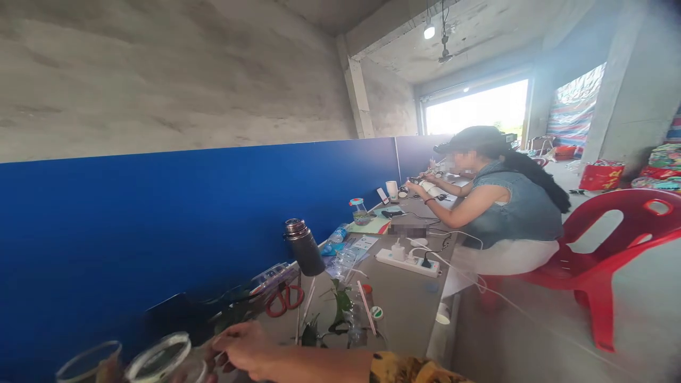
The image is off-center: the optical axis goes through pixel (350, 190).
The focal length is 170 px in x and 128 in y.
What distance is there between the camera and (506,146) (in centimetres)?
71.7

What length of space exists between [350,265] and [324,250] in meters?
0.158

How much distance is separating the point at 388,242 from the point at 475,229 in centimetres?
43.0

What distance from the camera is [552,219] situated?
2.189ft

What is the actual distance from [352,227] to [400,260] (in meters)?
0.382

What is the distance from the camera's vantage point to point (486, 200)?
649 millimetres

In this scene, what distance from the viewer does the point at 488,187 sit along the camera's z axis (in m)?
0.632

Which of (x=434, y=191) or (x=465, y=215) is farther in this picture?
(x=434, y=191)

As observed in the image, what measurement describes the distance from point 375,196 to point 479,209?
0.607 m

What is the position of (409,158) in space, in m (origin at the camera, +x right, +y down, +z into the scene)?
(0.571, -0.413, 1.615)

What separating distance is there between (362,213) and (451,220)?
1.357 ft

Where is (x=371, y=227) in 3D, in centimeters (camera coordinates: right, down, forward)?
(11.1, 25.2, 86.2)

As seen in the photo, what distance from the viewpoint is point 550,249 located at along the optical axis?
28.21 inches

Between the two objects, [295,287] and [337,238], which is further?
[337,238]

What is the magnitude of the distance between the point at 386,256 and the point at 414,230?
265mm

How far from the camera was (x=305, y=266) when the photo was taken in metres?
0.569

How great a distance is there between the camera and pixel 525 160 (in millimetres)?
684

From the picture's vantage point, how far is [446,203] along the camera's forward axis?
1035 millimetres

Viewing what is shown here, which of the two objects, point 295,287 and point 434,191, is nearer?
point 295,287

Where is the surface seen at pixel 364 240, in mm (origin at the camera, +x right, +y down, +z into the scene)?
(65, 296, 752)

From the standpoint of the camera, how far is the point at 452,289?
112.5cm
